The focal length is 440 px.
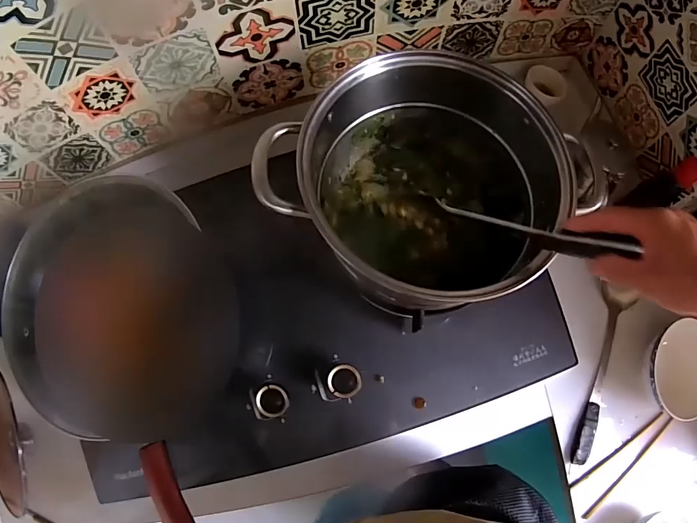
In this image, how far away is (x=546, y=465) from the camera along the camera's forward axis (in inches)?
20.92

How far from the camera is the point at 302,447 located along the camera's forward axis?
1.900 feet

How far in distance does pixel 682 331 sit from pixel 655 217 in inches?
16.68

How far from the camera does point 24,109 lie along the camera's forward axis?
1.351 feet

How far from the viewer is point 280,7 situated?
0.444 meters

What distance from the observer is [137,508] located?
20.23 inches

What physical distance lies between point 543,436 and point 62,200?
74.4 cm

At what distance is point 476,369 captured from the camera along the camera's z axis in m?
0.561

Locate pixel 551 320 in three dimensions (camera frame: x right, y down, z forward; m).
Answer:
(0.289, 0.080, 0.573)

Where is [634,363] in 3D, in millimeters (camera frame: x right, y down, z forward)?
(437, 148, 553)

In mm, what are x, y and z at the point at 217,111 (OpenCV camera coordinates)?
(-187, -218, 588)

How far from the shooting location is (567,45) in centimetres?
62.6

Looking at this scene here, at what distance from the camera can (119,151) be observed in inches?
22.89

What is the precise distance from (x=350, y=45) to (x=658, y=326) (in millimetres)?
627

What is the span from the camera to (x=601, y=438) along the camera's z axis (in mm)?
527
